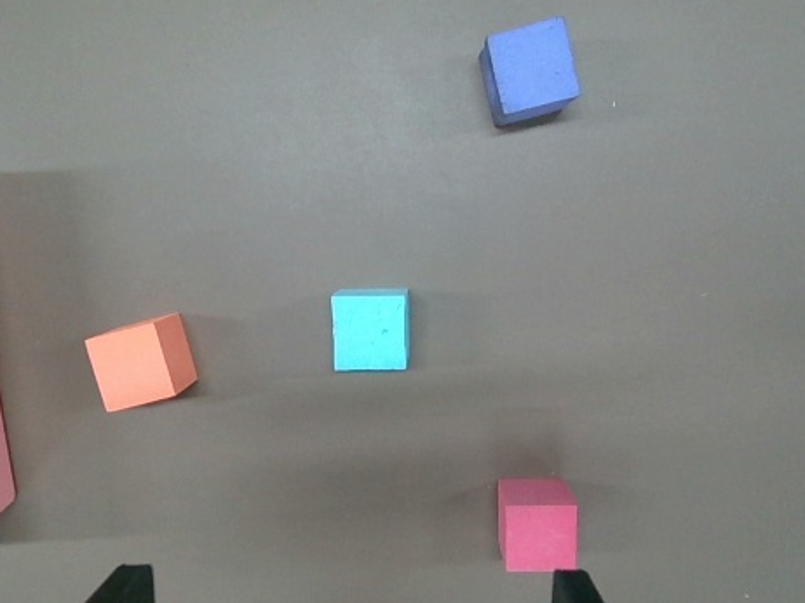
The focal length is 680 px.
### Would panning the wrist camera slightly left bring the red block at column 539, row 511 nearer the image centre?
no

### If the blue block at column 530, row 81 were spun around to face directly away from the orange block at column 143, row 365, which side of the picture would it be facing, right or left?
right

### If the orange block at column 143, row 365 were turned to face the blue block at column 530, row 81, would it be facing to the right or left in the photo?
right

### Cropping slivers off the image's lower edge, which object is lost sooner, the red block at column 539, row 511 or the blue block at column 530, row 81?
the red block

